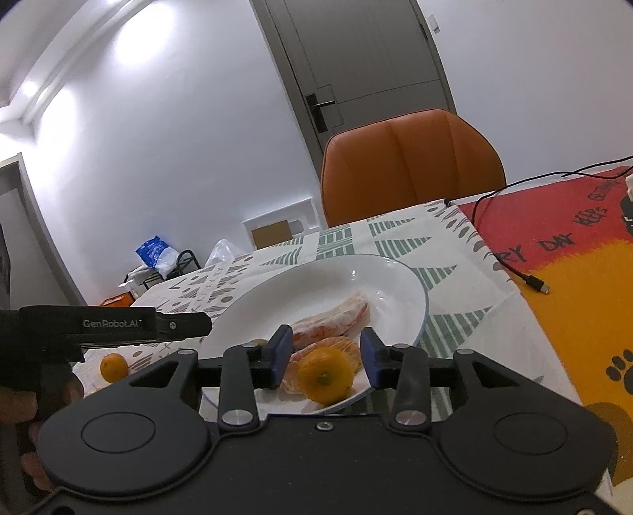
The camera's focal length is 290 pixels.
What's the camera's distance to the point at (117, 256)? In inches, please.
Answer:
approximately 80.6 inches
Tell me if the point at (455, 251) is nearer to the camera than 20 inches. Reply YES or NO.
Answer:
YES
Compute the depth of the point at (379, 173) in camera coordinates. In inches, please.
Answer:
approximately 28.7 inches
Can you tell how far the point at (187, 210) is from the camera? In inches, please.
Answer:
approximately 72.7 inches
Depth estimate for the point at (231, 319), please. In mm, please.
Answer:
approximately 299 millimeters
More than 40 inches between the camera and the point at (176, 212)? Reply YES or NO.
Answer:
YES
